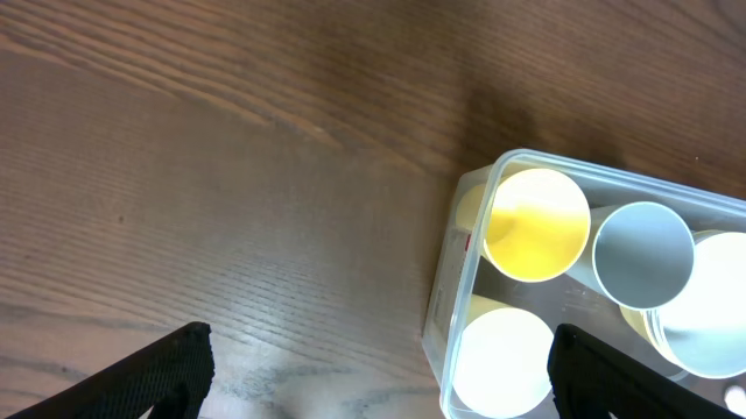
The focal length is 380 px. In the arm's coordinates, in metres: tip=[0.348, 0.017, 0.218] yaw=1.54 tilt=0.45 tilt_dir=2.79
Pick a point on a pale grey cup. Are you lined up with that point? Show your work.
Pale grey cup: pixel (633, 265)
Going straight down, the gripper lands at: (333, 242)
Error right in the image: about 0.232 m
Error up in the image: about -0.014 m
Image right, in the arm's axes = (cos(yaw), sin(yaw)) = (cos(1.54), sin(1.54)) = (0.031, 1.000)
Image up, in the arm's axes = (-sin(yaw), cos(yaw)) = (-1.000, 0.031)
Move = error right * image right + error up * image up = 0.232 * (0.031, 1.000) + (-0.014) * (-1.000, 0.031) = (0.021, 0.232) m
New position = tip + move = (0.348, 0.017) + (0.021, 0.232) = (0.369, 0.249) m
Distance to move = sqrt(0.021^2 + 0.232^2) = 0.233 m
Lined up (within 0.02 m)? 0.233 >= 0.02, so no
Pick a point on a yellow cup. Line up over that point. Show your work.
Yellow cup: pixel (540, 211)
Going straight down, the gripper lands at: (333, 242)
Error right in the image: about 0.157 m
Error up in the image: about 0.029 m
Image right, in the arm's axes = (cos(yaw), sin(yaw)) = (cos(1.54), sin(1.54)) = (0.031, 1.000)
Image up, in the arm's axes = (-sin(yaw), cos(yaw)) = (-1.000, 0.031)
Move = error right * image right + error up * image up = 0.157 * (0.031, 1.000) + 0.029 * (-1.000, 0.031) = (-0.024, 0.158) m
New position = tip + move = (0.348, 0.017) + (-0.024, 0.158) = (0.324, 0.175) m
Distance to move = sqrt((-0.024)^2 + 0.158^2) = 0.160 m
Lined up already (within 0.02 m)? 0.160 >= 0.02, so no
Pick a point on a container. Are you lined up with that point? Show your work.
Container: pixel (557, 298)
Going straight down, the gripper lands at: (333, 242)
Error right in the image: about 0.208 m
Error up in the image: about -0.054 m
Image right, in the arm's axes = (cos(yaw), sin(yaw)) = (cos(1.54), sin(1.54)) = (0.031, 1.000)
Image up, in the arm's axes = (-sin(yaw), cos(yaw)) = (-1.000, 0.031)
Move = error right * image right + error up * image up = 0.208 * (0.031, 1.000) + (-0.054) * (-1.000, 0.031) = (0.060, 0.206) m
New position = tip + move = (0.348, 0.017) + (0.060, 0.206) = (0.408, 0.223) m
Distance to move = sqrt(0.060^2 + 0.206^2) = 0.215 m
Lined up (within 0.02 m)? 0.215 >= 0.02, so no
